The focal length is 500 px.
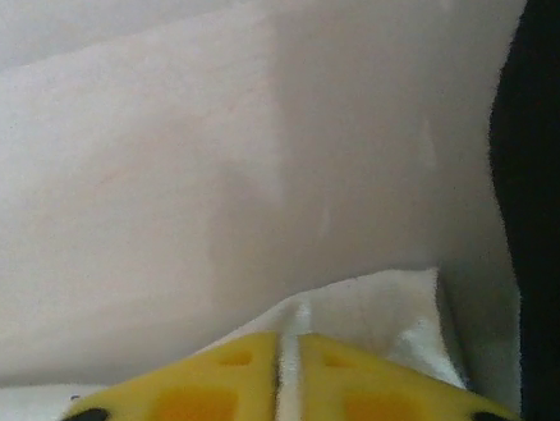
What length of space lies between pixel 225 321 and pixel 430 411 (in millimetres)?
47

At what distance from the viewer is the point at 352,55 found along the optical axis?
0.274ft

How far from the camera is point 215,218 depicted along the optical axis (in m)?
0.095

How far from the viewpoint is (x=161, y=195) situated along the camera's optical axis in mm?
95

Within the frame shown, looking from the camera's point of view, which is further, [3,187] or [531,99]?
[3,187]

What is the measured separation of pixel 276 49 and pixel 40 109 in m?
0.046

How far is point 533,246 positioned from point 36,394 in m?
0.104

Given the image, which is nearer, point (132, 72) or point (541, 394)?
point (541, 394)

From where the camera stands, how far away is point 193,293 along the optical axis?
0.101 m

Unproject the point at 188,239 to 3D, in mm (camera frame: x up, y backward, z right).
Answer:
(-6, -98, -18)

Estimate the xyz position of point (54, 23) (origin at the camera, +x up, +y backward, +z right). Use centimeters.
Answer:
(3.4, -8.8, -4.1)

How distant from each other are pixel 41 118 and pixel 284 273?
5.5cm

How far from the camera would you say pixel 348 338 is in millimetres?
93

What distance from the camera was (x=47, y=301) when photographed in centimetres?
10.6

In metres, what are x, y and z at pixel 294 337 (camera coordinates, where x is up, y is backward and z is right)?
(-0.023, -0.094, 0.003)

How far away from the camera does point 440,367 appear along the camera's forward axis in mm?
89

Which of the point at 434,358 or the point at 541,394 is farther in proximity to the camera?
the point at 434,358

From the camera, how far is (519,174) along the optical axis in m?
0.065

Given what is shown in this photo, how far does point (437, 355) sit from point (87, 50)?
83 millimetres

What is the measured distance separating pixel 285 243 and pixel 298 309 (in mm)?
12

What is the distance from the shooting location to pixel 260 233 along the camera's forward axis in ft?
0.313
